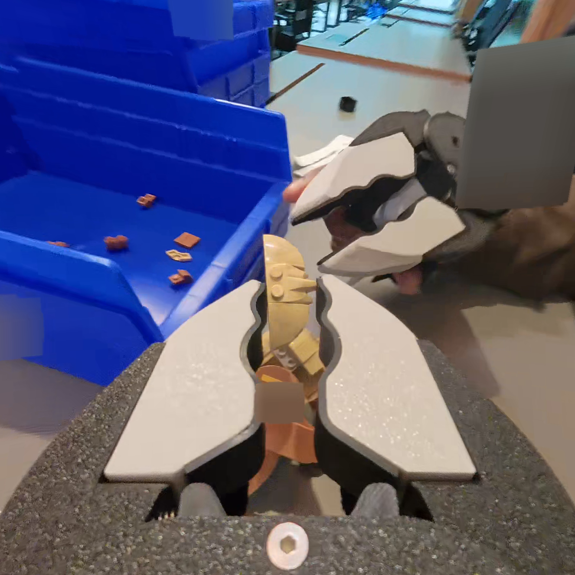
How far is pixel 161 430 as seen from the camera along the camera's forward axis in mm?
69

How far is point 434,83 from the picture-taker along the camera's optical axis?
4.549 feet

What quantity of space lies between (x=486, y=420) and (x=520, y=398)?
0.780 feet

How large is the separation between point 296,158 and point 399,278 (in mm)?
345

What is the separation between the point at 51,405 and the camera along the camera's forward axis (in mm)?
217

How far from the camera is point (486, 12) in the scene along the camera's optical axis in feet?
14.917

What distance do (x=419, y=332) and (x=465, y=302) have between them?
0.238 ft

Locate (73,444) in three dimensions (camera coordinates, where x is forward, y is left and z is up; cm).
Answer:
(6.7, 4.1, -3.1)

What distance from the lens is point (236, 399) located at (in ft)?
0.250

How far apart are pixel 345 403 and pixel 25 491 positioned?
61mm

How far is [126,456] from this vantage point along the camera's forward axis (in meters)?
0.064

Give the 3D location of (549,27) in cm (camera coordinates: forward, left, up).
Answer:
(126.2, -91.4, 89.9)

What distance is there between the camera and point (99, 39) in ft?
1.015

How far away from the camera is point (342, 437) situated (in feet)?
0.220

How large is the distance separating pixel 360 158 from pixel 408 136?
4.3 cm

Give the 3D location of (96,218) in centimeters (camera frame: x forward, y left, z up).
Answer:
(32.8, 17.5, 6.2)

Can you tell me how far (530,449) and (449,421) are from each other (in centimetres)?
1.5

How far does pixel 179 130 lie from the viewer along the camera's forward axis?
1.025 feet
